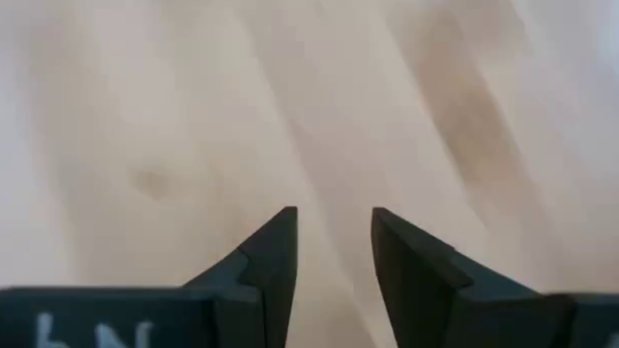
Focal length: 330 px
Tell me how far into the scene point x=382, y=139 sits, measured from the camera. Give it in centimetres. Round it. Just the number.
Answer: 21
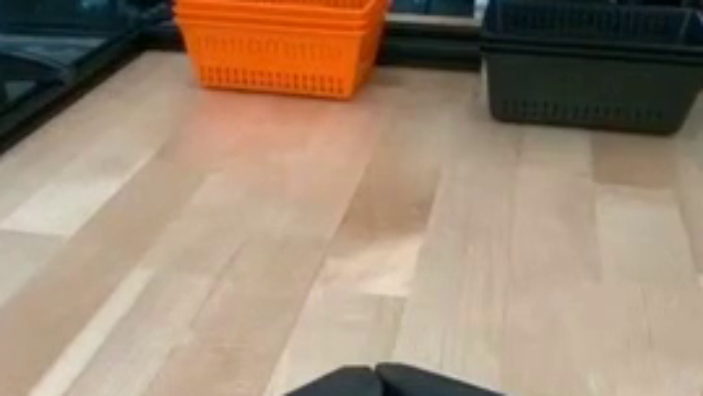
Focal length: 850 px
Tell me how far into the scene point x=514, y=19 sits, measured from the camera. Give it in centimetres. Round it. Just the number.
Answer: 66
